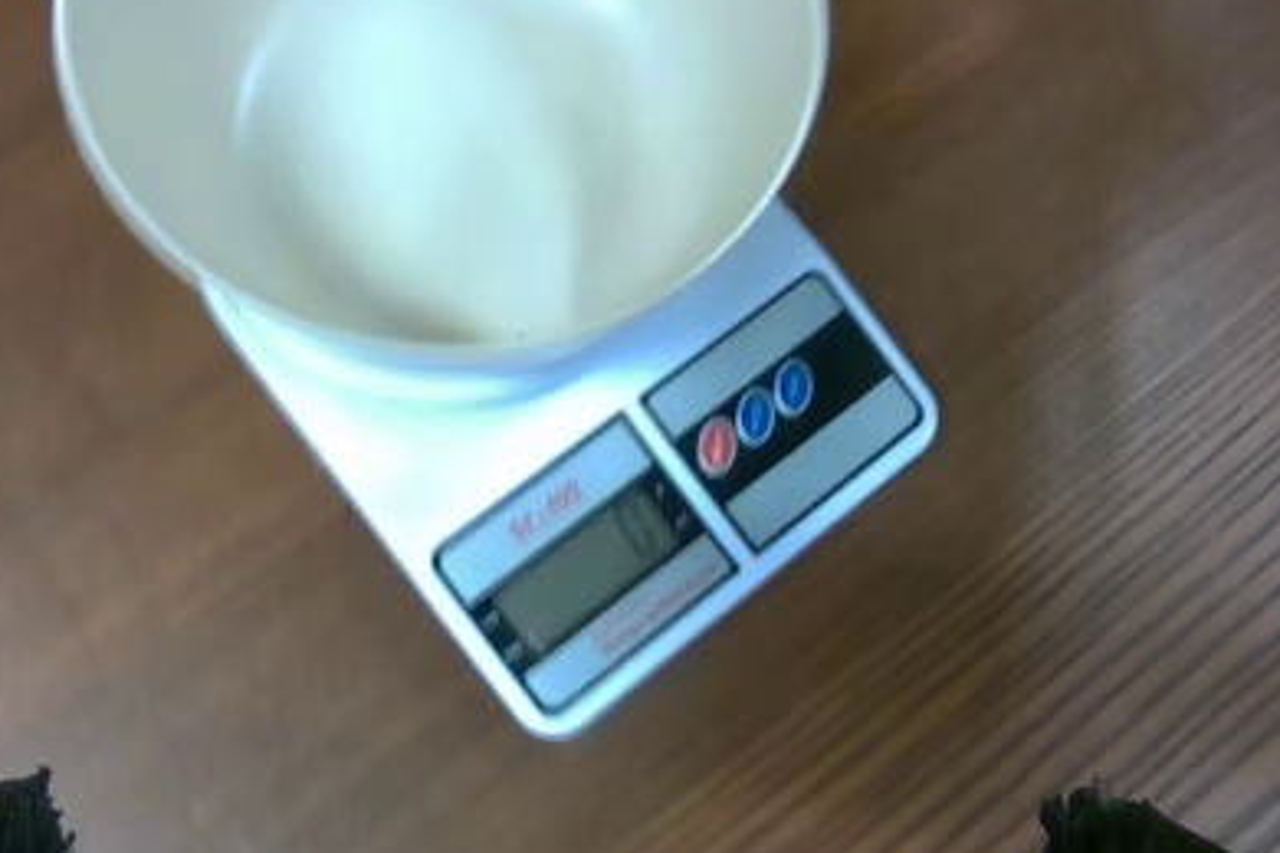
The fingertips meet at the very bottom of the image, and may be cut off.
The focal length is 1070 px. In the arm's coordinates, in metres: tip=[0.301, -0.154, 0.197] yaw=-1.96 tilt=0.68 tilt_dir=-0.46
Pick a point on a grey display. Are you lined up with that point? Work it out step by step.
Grey display: at (589, 572)
Going straight down, the gripper lands at: (536, 751)
Gap right in the image ≈ 0.014 m
Gap up in the image ≈ 0.049 m
Image right, in the arm's axes = (cos(yaw), sin(yaw)) = (cos(-1.96), sin(-1.96)) = (-0.379, -0.925)
Image up, in the arm's axes = (-sin(yaw), cos(yaw)) = (0.925, -0.379)
Move = gap right × image right + gap up × image up = 0.014 × (-0.379, -0.925) + 0.049 × (0.925, -0.379) = (0.040, -0.032) m
Target = tip + move = (0.301, -0.154) + (0.040, -0.032) = (0.341, -0.186) m
Length of the move = √(0.040² + (-0.032)²) = 0.051 m
Lined up (within 0.02 m)? 0.051 ≥ 0.02, so no
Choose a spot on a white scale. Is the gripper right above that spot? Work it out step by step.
White scale: at (411, 460)
Going straight down, the gripper lands at: (536, 751)
Gap right in the image ≈ -0.035 m
Gap up in the image ≈ 0.078 m
Image right, in the arm's axes = (cos(yaw), sin(yaw)) = (cos(-1.96), sin(-1.96)) = (-0.379, -0.925)
Image up, in the arm's axes = (-sin(yaw), cos(yaw)) = (0.925, -0.379)
Move = gap right × image right + gap up × image up = -0.035 × (-0.379, -0.925) + 0.078 × (0.925, -0.379) = (0.085, 0.003) m
Target = tip + move = (0.301, -0.154) + (0.085, 0.003) = (0.386, -0.151) m
Length of the move = √(0.085² + 0.003²) = 0.085 m
Lined up (within 0.02 m)? 0.085 ≥ 0.02, so no
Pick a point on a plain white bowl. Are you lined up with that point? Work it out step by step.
Plain white bowl: at (454, 106)
Going straight down, the gripper lands at: (536, 751)
Gap right in the image ≈ -0.025 m
Gap up in the image ≈ 0.175 m
Image right, in the arm's axes = (cos(yaw), sin(yaw)) = (cos(-1.96), sin(-1.96)) = (-0.379, -0.925)
Image up, in the arm's axes = (-sin(yaw), cos(yaw)) = (0.925, -0.379)
Move = gap right × image right + gap up × image up = -0.025 × (-0.379, -0.925) + 0.175 × (0.925, -0.379) = (0.171, -0.043) m
Target = tip + move = (0.301, -0.154) + (0.171, -0.043) = (0.472, -0.197) m
Length of the move = √(0.171² + (-0.043)²) = 0.176 m
Lined up (within 0.02 m)? 0.176 ≥ 0.02, so no
